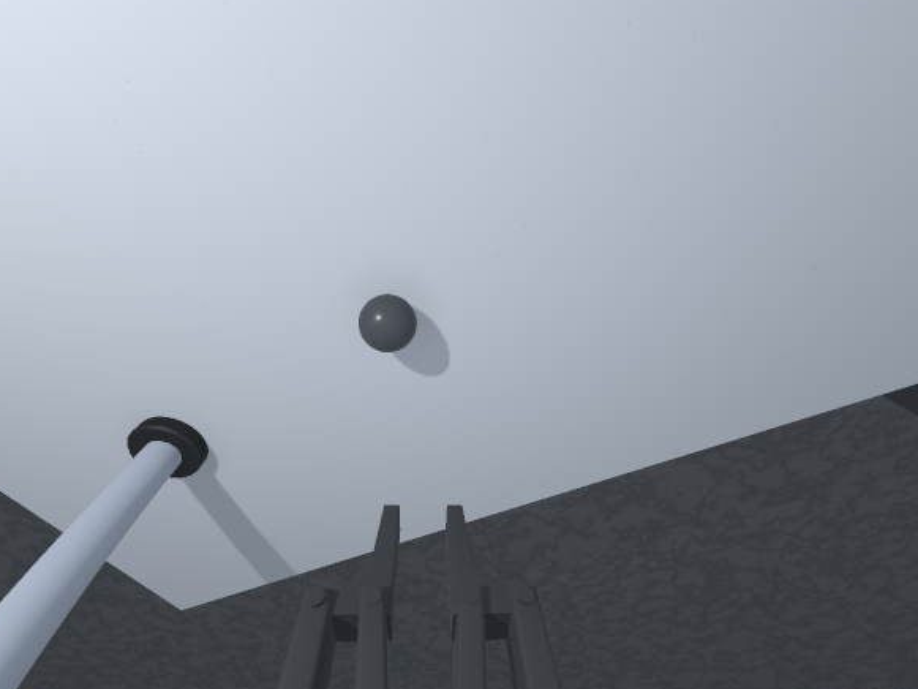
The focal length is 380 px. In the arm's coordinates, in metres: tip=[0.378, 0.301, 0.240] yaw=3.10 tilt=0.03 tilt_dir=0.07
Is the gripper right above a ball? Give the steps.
Ball: pixel (387, 323)
Spot straight below the gripper: (435, 276)
Offset right in the image ≈ -0.042 m
Offset up in the image ≈ -0.028 m
Image right, in the arm's axes = (cos(yaw), sin(yaw)) = (cos(3.10), sin(3.10)) = (-0.999, 0.042)
Image up, in the arm's axes = (-sin(yaw), cos(yaw)) = (-0.042, -0.999)
Move = offset right × image right + offset up × image up = -0.042 × (-0.999, 0.042) + (-0.028) × (-0.042, -0.999) = (0.043, 0.026) m
Target = tip + move = (0.378, 0.301) + (0.043, 0.026) = (0.421, 0.327) m
Distance to move = √(0.043² + 0.026²) = 0.050 m
Lined up (within 0.02 m)? 0.050 ≥ 0.02, so no
